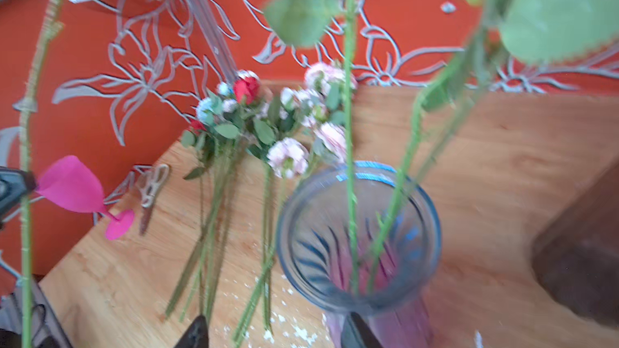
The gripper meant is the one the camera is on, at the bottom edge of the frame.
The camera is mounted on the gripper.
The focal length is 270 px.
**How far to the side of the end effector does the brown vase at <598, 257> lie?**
The lateral move that lines the hand up with the brown vase at <598, 257> is 0.270 m right.

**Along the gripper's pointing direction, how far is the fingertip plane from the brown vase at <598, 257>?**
The forward distance from the fingertips along the gripper's axis to the brown vase at <598, 257> is 0.117 m.

